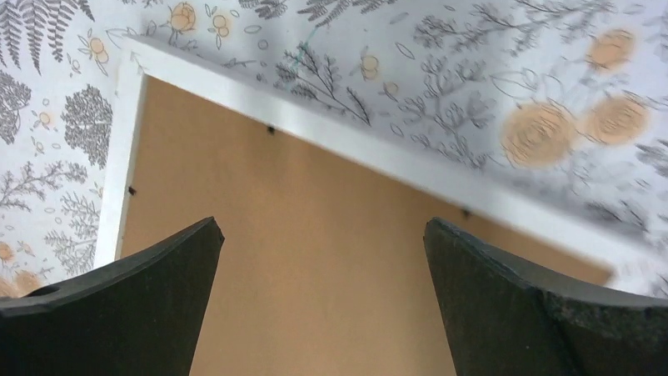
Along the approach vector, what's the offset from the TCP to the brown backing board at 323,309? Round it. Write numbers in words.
Two centimetres.
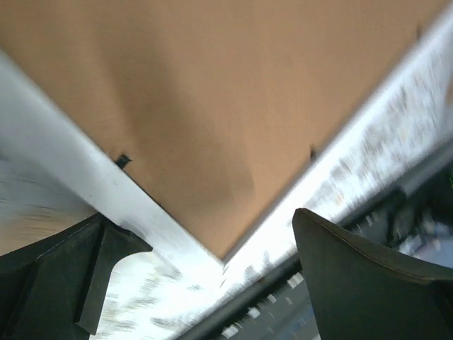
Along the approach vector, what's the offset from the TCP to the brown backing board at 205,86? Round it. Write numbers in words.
Five centimetres.
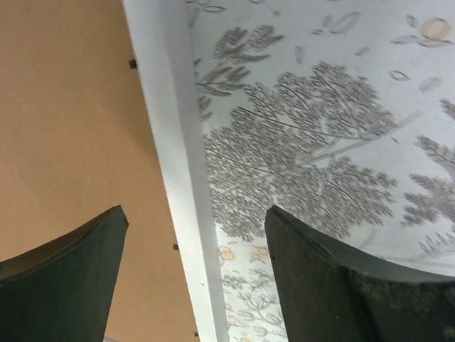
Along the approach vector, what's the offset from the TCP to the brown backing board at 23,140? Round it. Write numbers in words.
Eight centimetres.
